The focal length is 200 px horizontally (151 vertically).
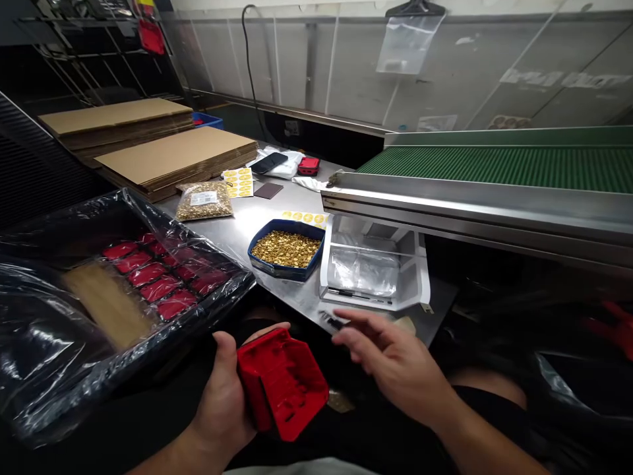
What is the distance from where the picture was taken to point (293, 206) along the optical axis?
0.666 meters

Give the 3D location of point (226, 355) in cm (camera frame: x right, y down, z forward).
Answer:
(-9.1, 15.8, 19.7)

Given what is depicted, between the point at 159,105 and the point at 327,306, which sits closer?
the point at 327,306

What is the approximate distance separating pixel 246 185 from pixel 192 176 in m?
0.193

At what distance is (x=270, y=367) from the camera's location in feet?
0.794

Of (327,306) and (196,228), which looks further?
(196,228)

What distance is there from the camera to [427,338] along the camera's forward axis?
17.06 inches

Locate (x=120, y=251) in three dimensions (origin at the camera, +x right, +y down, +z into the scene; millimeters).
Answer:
(-613, 58, 573)

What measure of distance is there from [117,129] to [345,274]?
3.622 ft

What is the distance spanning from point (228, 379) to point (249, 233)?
1.455 ft

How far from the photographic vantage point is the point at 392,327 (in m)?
0.233

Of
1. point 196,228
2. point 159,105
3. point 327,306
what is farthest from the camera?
point 159,105

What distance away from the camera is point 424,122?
0.607 metres

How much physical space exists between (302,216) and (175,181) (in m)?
0.464

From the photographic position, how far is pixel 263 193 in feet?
2.328

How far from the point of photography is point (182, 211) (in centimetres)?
57.6

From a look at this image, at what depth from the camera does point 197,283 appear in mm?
532

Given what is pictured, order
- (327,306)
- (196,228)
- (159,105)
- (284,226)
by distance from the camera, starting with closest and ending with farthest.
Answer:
(327,306), (284,226), (196,228), (159,105)

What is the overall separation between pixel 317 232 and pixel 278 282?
7.59 inches

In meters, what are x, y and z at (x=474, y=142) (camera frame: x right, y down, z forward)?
(0.440, -0.358, 0.628)

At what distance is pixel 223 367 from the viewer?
0.629ft

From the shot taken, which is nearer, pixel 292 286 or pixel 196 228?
pixel 292 286

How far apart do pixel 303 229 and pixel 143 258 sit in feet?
1.675
